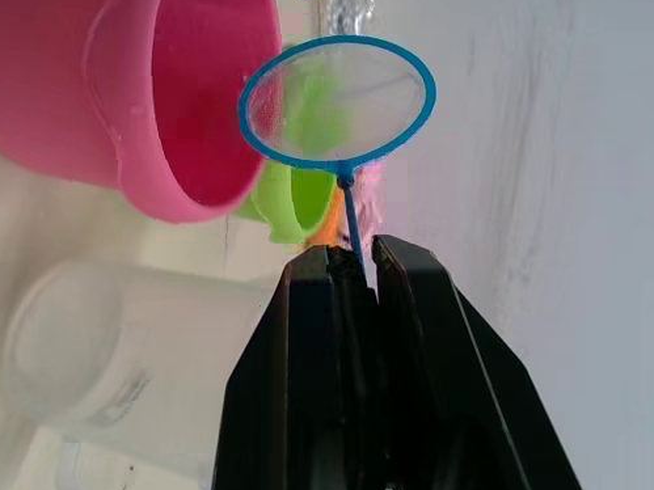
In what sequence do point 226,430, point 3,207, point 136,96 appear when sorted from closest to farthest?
point 226,430, point 136,96, point 3,207

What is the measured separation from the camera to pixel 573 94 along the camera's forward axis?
657 mm

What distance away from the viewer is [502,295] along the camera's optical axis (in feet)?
2.45

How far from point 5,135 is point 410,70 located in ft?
0.50

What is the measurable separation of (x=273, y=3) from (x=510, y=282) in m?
0.61

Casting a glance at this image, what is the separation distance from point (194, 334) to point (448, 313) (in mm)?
172

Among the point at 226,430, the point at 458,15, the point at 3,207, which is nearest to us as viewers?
the point at 226,430

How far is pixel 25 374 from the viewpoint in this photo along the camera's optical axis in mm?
220

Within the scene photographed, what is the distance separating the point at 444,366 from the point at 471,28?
2.299 feet

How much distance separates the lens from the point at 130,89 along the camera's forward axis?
152mm

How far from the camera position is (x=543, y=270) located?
0.72 m

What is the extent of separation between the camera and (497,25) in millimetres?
659

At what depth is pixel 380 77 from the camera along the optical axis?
187mm

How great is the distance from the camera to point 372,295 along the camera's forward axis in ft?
0.26

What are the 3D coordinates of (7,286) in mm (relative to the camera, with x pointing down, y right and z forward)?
(17, -135, 215)

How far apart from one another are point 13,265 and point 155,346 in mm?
69

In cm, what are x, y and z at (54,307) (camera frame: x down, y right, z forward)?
(2.8, -12.2, 22.9)

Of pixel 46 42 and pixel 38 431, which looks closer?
pixel 46 42

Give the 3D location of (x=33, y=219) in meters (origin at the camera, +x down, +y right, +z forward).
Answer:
(-0.011, -0.128, 0.222)

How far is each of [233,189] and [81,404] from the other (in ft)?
0.38

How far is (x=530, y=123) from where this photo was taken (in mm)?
683

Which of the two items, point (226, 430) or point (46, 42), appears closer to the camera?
point (226, 430)

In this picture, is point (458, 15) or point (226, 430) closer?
point (226, 430)
